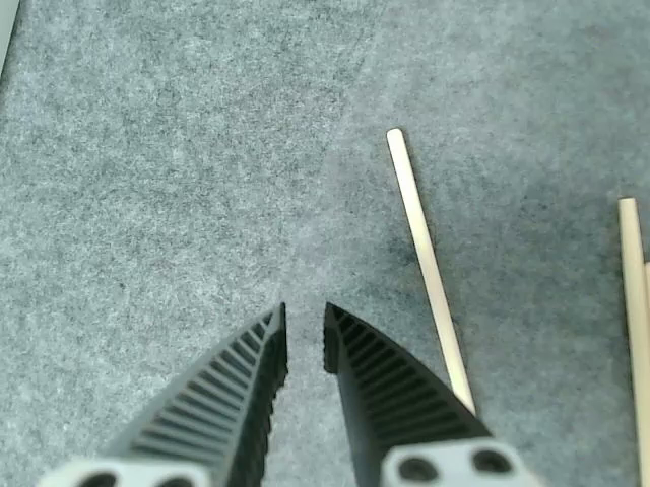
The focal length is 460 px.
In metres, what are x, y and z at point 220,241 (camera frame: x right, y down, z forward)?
(-0.041, -0.001, 0.183)

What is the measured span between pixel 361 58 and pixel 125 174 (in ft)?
0.346

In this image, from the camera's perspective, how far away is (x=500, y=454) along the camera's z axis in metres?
0.074

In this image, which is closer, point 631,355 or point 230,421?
point 230,421

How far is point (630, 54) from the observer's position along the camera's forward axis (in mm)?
158

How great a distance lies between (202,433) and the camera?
0.085 meters

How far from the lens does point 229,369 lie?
0.104 m

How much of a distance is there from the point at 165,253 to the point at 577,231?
0.509 ft

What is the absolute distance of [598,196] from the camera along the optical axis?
159mm

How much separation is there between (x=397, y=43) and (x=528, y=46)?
0.151ft

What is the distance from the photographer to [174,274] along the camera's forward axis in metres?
0.186

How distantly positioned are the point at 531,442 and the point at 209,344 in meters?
0.124

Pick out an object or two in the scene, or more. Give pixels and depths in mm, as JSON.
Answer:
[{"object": "single chopstick", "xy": [427, 264], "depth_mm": 165}]

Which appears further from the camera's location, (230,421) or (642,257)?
(642,257)

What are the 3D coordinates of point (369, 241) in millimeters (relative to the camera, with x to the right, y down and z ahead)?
(17, -1, 173)

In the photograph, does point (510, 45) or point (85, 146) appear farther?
point (85, 146)

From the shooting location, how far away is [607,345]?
0.520 feet

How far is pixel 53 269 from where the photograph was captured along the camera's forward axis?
19.5cm
